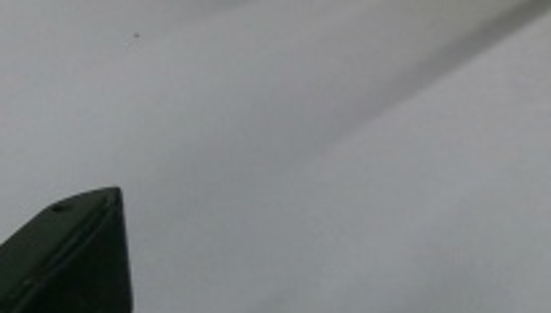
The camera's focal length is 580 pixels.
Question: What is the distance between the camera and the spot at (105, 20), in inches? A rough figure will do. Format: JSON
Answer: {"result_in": 8}

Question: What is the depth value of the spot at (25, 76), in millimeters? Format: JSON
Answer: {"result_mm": 187}

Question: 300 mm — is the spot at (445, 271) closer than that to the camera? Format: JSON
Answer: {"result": true}

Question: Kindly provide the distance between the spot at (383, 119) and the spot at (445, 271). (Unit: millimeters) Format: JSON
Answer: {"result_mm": 52}

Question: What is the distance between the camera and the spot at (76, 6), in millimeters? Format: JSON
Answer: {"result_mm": 209}

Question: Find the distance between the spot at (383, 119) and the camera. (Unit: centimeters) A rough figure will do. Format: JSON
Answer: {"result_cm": 17}

